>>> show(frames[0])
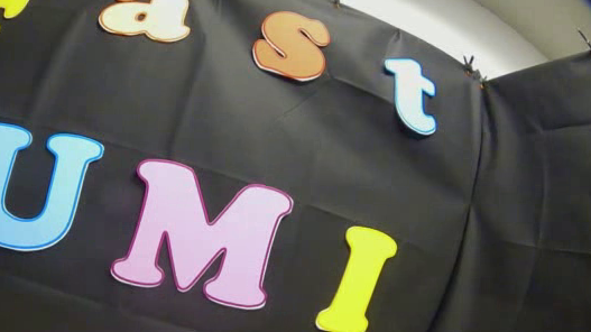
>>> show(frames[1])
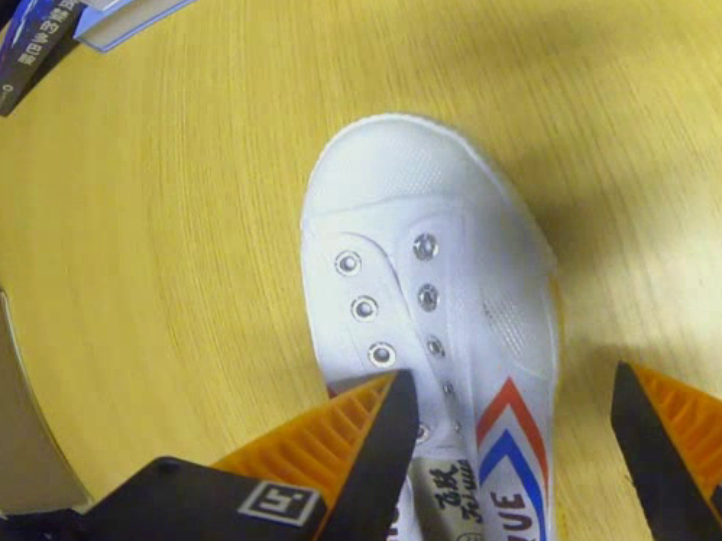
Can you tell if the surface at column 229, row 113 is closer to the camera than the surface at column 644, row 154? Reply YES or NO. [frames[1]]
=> NO
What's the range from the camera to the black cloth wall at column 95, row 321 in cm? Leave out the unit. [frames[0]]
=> 65
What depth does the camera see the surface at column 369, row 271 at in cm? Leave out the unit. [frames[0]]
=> 89
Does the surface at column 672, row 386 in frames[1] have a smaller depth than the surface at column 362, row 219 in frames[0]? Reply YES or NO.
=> YES
